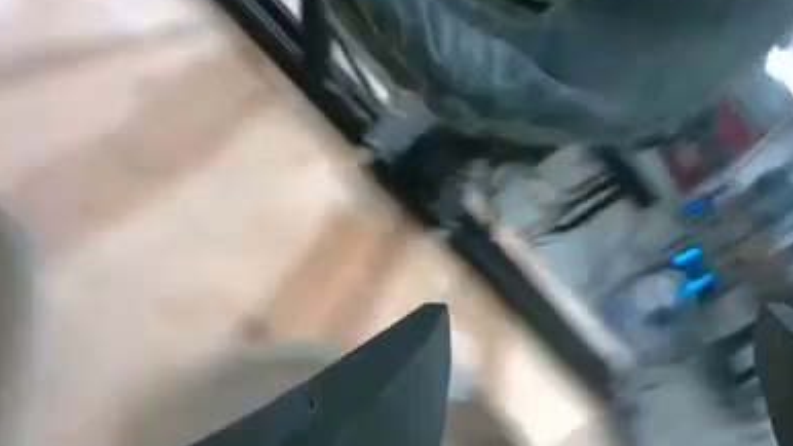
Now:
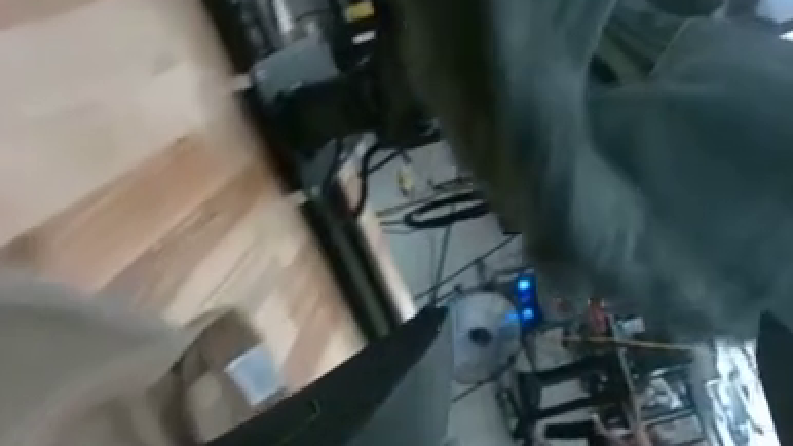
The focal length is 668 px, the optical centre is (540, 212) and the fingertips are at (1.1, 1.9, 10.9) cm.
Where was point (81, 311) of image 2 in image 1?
[316, 356]
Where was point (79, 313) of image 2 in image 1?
[315, 358]
